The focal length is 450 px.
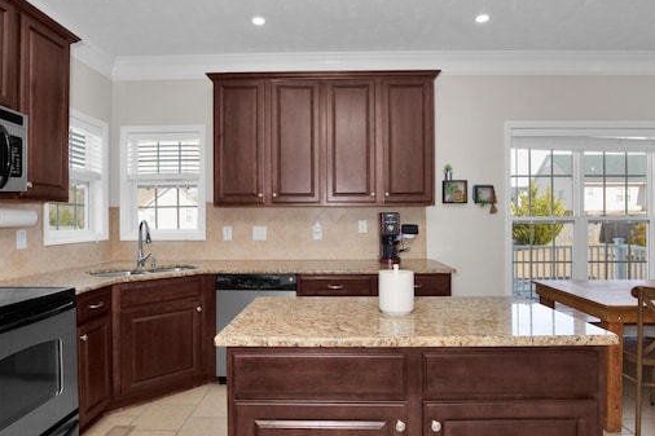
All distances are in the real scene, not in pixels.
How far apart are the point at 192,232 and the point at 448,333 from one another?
3.11 m

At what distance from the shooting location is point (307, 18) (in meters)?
3.22

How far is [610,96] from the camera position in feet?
13.2

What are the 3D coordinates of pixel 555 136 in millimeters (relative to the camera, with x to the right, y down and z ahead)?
(2046, -730, 4056)

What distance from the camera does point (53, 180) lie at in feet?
8.99

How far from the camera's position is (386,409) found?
140 centimetres

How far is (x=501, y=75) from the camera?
158 inches

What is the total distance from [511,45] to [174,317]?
342 centimetres

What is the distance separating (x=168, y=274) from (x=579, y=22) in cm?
347

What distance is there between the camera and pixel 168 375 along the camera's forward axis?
126 inches

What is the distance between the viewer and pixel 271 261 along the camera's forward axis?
12.8ft

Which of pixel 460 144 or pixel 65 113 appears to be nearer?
pixel 65 113

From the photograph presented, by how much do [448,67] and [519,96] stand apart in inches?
27.0

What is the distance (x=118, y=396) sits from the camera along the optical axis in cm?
295

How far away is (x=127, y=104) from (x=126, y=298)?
1.94 metres

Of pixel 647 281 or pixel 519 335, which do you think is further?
pixel 647 281

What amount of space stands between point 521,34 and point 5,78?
3455 millimetres

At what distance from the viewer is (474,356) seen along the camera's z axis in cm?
140

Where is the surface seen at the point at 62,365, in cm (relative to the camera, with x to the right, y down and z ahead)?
(-133, 74, 228)

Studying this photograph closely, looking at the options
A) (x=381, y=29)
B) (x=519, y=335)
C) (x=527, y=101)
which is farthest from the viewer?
(x=527, y=101)

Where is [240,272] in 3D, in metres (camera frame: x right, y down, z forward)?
(-0.65, 0.41, 3.38)

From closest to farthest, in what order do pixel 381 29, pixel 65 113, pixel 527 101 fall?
pixel 65 113
pixel 381 29
pixel 527 101

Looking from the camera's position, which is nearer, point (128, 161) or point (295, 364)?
point (295, 364)
